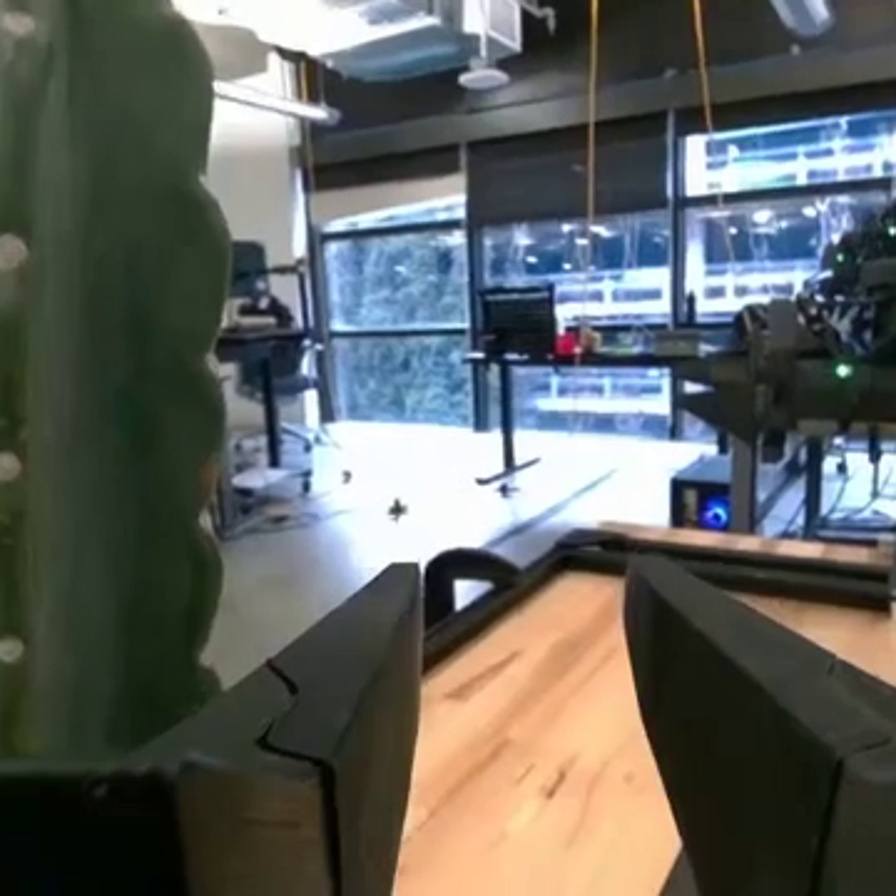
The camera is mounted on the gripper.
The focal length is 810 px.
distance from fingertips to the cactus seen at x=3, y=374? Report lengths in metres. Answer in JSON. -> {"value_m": 0.083}
